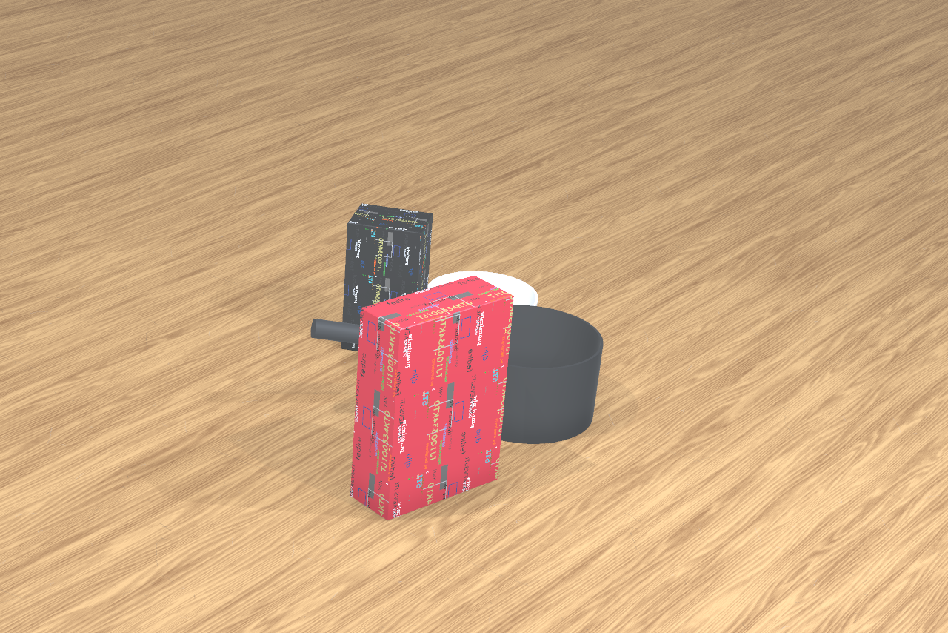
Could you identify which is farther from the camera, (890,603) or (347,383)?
(347,383)

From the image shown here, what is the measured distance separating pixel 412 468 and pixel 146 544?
28.3 centimetres

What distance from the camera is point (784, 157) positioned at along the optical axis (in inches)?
126.45

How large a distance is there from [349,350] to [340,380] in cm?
8.2

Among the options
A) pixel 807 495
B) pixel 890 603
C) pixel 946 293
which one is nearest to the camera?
pixel 890 603

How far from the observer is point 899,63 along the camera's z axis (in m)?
3.73

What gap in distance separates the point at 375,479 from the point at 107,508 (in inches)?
10.84

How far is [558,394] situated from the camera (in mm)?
2251

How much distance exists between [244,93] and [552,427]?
123.0 cm

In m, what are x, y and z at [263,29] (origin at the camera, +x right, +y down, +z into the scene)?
(-0.378, -0.515, 3.631)

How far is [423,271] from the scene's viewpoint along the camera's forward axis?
2429mm

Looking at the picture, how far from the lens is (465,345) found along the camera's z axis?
81.77 inches

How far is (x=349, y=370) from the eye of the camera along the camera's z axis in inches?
94.75

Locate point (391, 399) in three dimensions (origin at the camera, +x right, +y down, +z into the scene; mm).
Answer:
(-83, 84, 2041)

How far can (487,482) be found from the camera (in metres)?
2.18

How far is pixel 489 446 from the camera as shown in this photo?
216.1cm

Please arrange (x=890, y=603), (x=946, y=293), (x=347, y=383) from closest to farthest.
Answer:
(x=890, y=603) → (x=347, y=383) → (x=946, y=293)

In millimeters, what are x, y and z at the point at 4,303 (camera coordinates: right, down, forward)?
(-582, -16, 2504)

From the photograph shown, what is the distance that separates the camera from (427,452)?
2098mm

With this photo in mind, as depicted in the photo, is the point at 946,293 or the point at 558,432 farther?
the point at 946,293

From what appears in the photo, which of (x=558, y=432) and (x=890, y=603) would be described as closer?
(x=890, y=603)

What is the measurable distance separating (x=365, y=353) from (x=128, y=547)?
30.5 cm

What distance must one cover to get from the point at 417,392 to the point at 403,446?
0.06m
